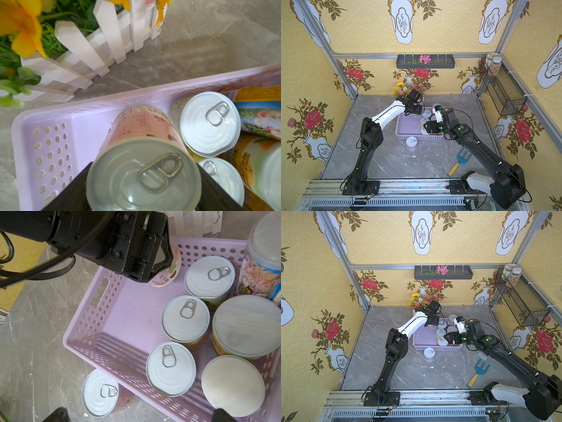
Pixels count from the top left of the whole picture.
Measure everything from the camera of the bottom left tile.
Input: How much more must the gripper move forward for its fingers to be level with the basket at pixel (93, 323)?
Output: 10.1 in
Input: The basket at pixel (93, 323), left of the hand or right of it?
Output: left
